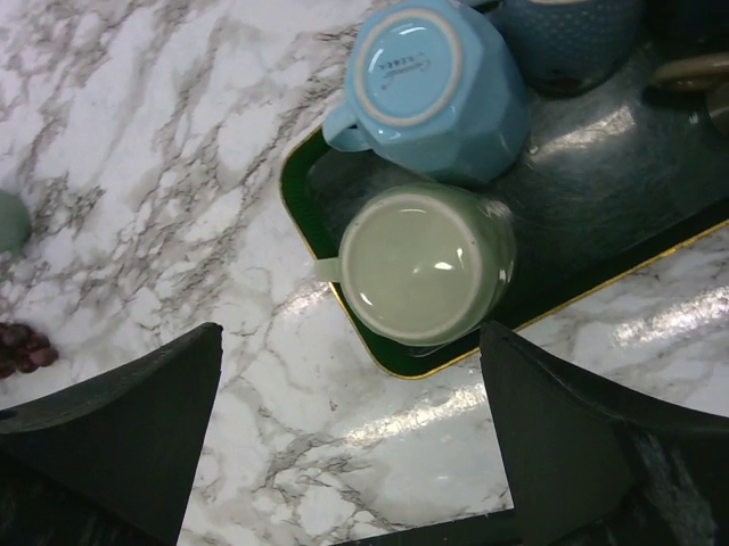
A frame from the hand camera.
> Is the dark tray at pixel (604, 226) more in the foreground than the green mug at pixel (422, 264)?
No
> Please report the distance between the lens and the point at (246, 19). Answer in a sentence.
The point at (246, 19) sits 13.5 in from the camera.
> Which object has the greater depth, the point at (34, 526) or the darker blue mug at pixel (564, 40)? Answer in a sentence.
Measured from the camera, the farther of the point at (34, 526) and the darker blue mug at pixel (564, 40) is the darker blue mug at pixel (564, 40).
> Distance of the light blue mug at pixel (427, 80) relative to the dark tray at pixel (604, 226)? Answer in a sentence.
The distance of the dark tray at pixel (604, 226) from the light blue mug at pixel (427, 80) is about 5.9 in.
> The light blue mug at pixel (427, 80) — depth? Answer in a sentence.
From where the picture was taken, the light blue mug at pixel (427, 80) is about 7.2 in away.
